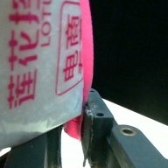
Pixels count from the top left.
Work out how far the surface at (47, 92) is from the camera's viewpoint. 6.3 cm
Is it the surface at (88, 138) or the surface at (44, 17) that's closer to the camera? the surface at (44, 17)
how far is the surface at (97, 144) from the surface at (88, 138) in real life 0.4 cm
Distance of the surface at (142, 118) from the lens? 32.1 cm
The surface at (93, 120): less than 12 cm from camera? yes
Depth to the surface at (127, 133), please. 7.4 cm
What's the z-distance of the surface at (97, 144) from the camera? 8.0 cm
